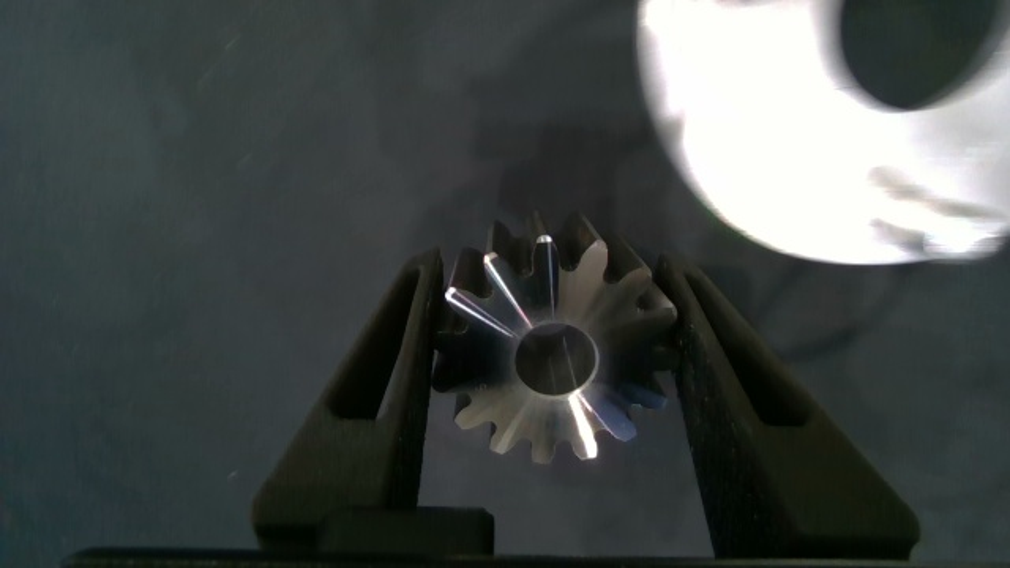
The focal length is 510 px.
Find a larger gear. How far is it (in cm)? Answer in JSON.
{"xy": [565, 310], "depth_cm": 10.0}
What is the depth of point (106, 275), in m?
0.18
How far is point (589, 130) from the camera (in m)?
0.15
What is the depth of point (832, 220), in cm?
14.9
